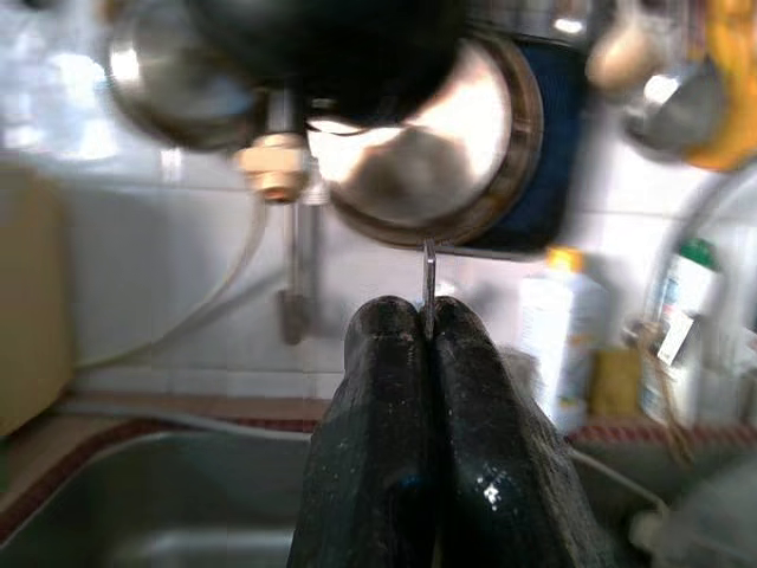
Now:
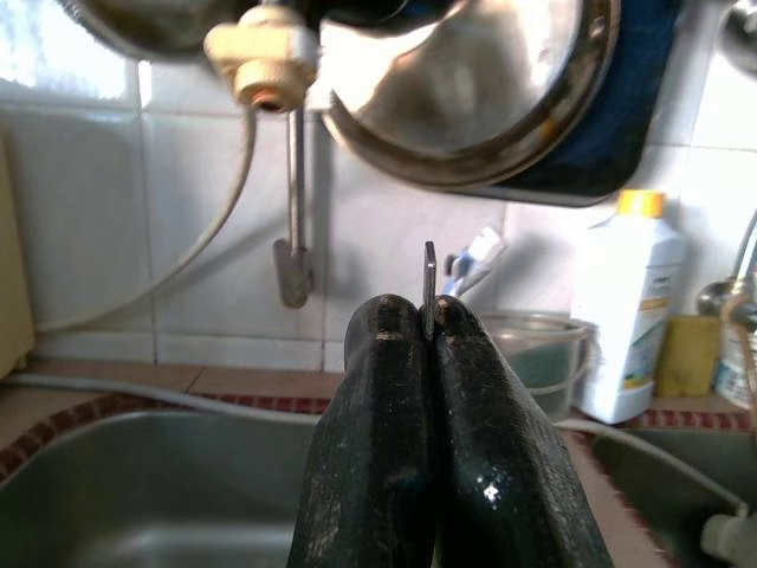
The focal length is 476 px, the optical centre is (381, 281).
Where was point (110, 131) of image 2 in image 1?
[143, 204]
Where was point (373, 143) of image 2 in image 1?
[355, 215]
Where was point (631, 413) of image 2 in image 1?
[567, 429]
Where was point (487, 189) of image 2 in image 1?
[446, 248]
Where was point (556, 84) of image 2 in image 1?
[493, 173]
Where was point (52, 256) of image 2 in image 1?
[90, 304]
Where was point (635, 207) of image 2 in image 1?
[560, 263]
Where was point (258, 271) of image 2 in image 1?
[261, 315]
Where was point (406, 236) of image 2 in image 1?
[382, 286]
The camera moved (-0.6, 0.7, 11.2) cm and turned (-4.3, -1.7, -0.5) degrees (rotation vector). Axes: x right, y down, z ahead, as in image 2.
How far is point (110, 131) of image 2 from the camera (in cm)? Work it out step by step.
Match in image 1: (143, 204)
Lens distortion: small
With the camera's turn undone = (143, 204) rotated by (4.3, 1.7, 0.5) degrees = (158, 166)
Disparity in x = 158 - 110 = 48 px
Pixels from centre = 158 - 381 = -223 px
Depth = (focal length × move right - pixels from centre × move ahead) / disparity = (476 × (-0.6) - (-223) × 11.2) / 48 = (-285.6 - (-2497.6)) / 48 = 2212 / 48 = 46.1 cm
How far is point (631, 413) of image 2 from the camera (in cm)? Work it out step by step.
Match in image 1: (567, 429)
Lens distortion: small
With the camera's turn undone = (567, 429) rotated by (4.3, 1.7, 0.5) degrees = (578, 394)
Disparity in x = 578 - 631 = -53 px
Pixels from centre = 578 - 381 = 197 px
Depth = (focal length × move right - pixels from centre × move ahead) / disparity = (476 × (-0.6) - 197 × 11.2) / (-53) = (-285.6 - 2206.4) / (-53) = -2492 / (-53) = 47.0 cm
